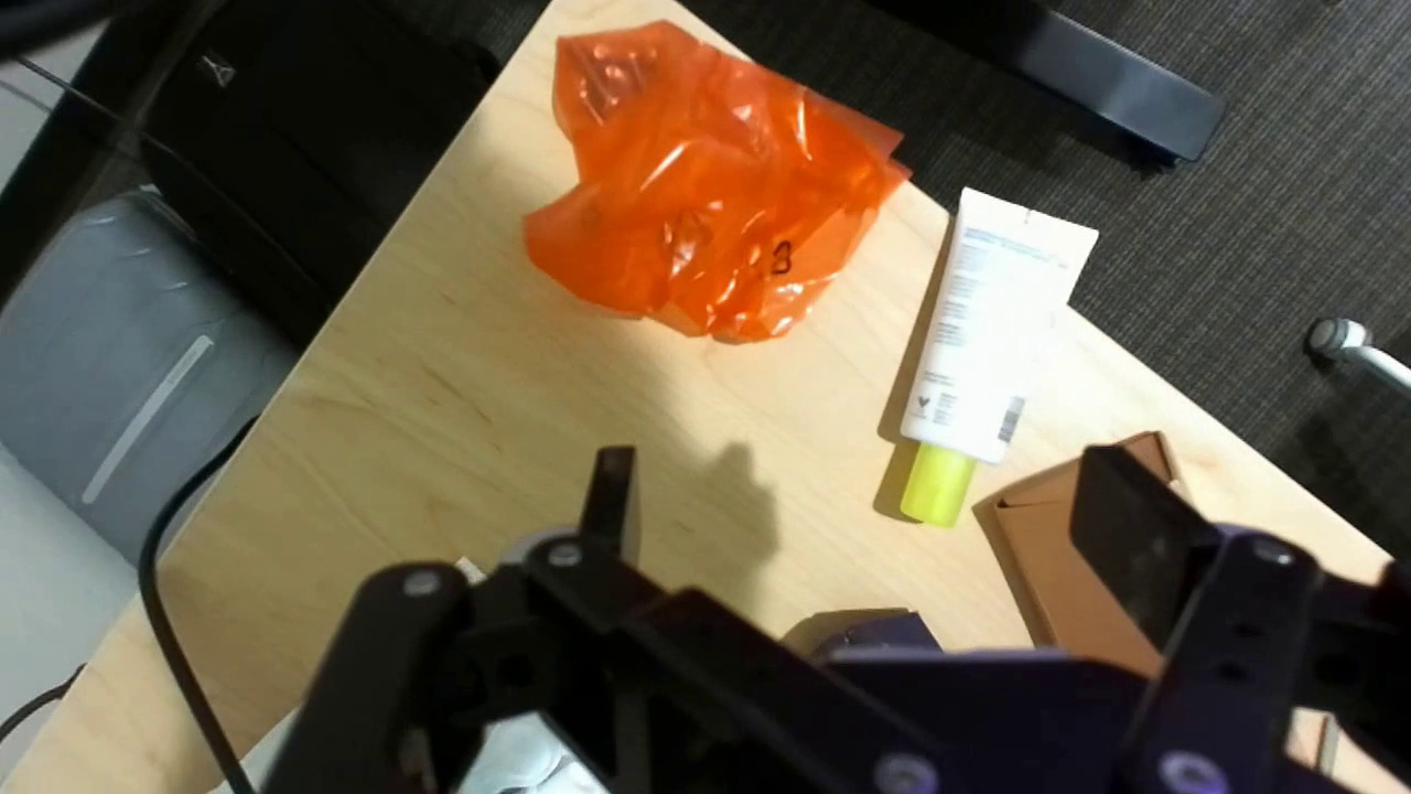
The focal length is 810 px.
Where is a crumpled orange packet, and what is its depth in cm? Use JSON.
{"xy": [715, 188], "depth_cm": 28.5}
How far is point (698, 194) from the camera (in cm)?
28.5
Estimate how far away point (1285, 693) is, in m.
0.08
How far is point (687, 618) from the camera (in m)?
0.09
